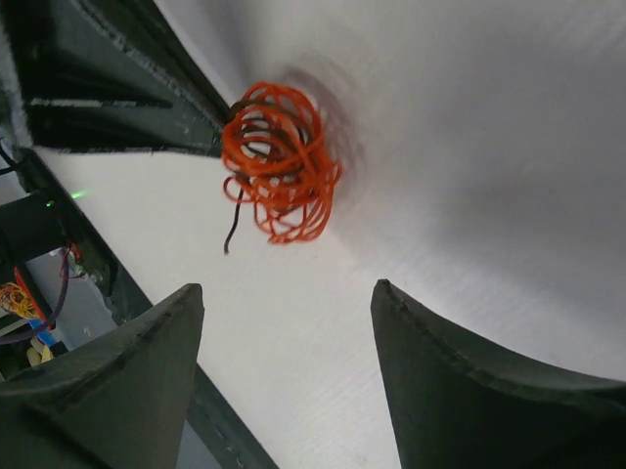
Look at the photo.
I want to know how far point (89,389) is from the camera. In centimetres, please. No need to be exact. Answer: 6
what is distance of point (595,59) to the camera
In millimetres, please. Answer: 110
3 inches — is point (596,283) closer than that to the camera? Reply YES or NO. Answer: NO
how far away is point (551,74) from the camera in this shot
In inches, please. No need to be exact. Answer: 5
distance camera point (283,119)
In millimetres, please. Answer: 164
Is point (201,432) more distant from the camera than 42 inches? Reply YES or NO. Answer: NO
